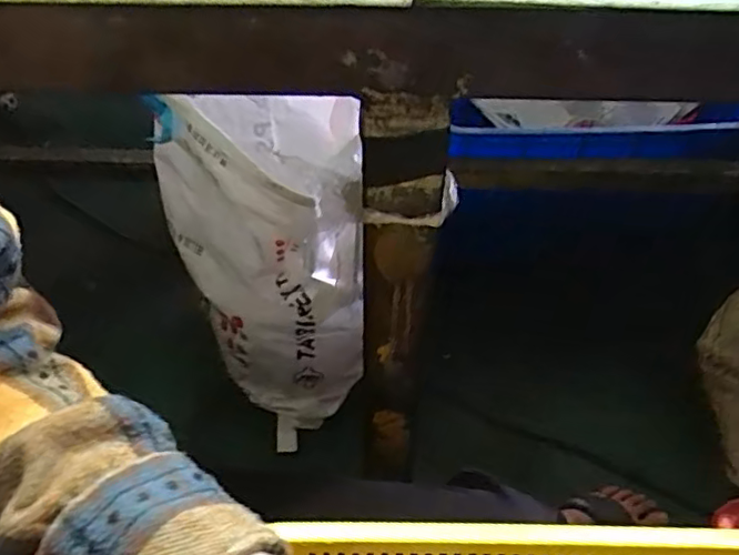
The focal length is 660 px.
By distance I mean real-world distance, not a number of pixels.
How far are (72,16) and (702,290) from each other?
1.108 m

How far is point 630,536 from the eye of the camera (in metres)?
0.357

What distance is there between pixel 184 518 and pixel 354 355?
0.820 meters

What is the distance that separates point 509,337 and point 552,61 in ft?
3.160

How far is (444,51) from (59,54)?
20.7 cm

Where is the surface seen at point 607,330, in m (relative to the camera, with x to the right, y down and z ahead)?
(0.439, 0.097, 1.210)

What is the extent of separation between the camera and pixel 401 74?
350mm

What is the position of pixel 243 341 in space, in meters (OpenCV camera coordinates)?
(-0.201, 0.102, 1.048)

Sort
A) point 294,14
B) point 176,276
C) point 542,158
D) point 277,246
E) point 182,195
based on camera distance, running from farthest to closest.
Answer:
point 176,276 → point 542,158 → point 182,195 → point 277,246 → point 294,14

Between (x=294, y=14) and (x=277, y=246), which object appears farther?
(x=277, y=246)

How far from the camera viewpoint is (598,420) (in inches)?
47.94

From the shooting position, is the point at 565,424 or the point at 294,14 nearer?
the point at 294,14

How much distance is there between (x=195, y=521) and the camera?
0.253 m

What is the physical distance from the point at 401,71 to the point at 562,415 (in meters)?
1.020

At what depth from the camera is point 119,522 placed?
0.832 feet

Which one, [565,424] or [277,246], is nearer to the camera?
[277,246]

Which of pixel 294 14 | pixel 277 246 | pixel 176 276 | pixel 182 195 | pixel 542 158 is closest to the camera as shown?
pixel 294 14

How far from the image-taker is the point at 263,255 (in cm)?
81.9

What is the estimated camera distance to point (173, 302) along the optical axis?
150.2 cm

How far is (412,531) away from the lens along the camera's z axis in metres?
0.361

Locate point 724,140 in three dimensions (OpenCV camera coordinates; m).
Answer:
(0.620, -0.240, 1.148)

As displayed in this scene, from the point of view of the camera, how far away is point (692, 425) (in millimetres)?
1155

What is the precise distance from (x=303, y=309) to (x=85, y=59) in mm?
601
